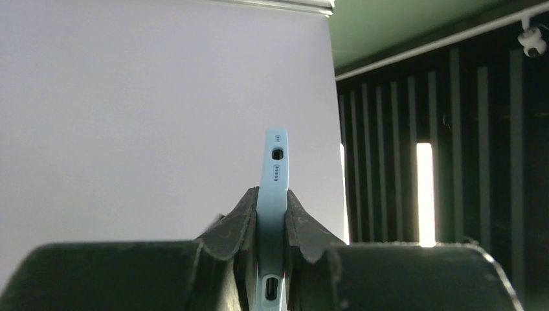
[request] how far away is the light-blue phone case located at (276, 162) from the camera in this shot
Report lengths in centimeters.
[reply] Around 13.3 centimeters
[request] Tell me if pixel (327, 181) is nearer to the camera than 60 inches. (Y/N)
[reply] Y
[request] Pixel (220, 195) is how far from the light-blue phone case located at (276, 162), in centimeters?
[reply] Around 67.1 centimeters
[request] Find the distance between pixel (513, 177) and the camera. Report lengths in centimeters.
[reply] Around 145.3 centimeters
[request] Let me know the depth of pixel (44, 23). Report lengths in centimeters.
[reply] Around 60.1 centimeters
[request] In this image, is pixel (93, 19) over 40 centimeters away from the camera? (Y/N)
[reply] Y
